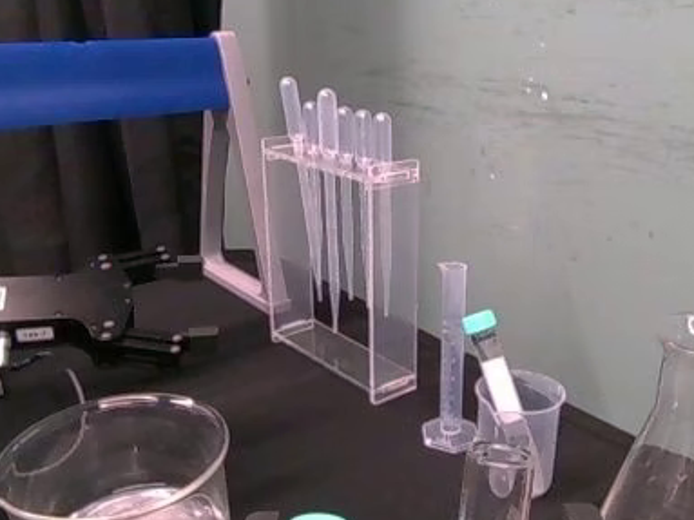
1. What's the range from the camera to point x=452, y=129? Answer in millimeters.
1034 millimeters
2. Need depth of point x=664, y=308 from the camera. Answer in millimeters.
788 millimeters
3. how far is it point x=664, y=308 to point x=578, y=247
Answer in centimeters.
13.2 centimeters
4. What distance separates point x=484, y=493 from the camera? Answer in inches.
7.0 inches
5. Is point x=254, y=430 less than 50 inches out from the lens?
Yes
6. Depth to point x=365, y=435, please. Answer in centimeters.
53.3 centimeters
